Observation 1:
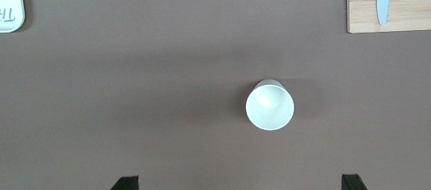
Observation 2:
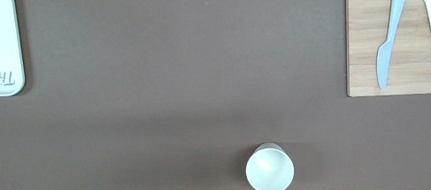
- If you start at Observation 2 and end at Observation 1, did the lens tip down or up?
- down
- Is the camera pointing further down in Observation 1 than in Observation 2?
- yes
